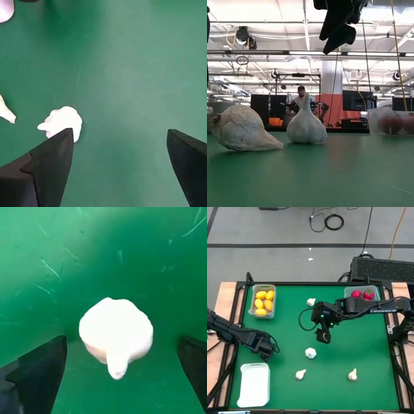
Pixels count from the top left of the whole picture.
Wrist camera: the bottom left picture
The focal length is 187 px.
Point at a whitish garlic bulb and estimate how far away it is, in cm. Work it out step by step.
Pixel: (116, 334)
Endpoints: (91, 307), (140, 357)
Span in the image = sqrt((140 - 91)^2 + (357 - 307)^2) = 70 px
Physical span ≈ 3.4 cm
Distance from the camera = focal length * physical span / span in the image = 187 * 3.4 / 70 = 9.1 cm
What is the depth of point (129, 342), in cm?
8.4
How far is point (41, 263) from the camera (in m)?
0.100
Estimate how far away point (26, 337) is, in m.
0.118
